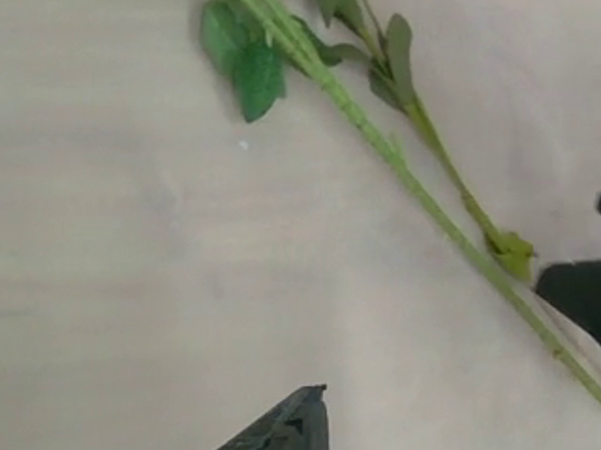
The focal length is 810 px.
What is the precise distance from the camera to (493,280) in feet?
1.163

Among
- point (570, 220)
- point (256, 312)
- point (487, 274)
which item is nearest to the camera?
point (256, 312)

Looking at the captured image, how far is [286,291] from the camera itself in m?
0.320

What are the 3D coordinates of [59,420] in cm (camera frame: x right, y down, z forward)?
(-7.7, 6.5, 28.1)

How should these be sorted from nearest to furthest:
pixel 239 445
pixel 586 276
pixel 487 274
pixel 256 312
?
1. pixel 239 445
2. pixel 586 276
3. pixel 256 312
4. pixel 487 274

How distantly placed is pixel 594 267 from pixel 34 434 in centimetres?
19.4

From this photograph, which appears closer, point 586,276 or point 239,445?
point 239,445

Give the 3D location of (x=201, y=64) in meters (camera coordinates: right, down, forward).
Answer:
(-0.035, -0.059, 0.327)

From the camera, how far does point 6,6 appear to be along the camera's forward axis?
30.5 centimetres

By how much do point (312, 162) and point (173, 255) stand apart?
0.224ft

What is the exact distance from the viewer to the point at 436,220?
352mm

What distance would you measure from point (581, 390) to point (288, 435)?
0.938 ft

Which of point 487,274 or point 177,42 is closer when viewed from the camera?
point 177,42

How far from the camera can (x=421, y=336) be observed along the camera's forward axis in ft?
1.108

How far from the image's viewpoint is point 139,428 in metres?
0.289

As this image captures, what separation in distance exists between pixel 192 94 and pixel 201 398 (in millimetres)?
113

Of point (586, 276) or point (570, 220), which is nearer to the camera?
point (586, 276)

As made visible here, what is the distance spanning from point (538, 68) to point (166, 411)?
0.238m

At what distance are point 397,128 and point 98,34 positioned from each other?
0.121 meters

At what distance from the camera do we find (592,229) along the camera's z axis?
386 millimetres

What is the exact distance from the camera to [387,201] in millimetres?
345

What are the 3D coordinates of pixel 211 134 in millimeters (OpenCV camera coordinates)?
(-31, -33, 323)

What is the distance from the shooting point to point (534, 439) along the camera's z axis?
348mm
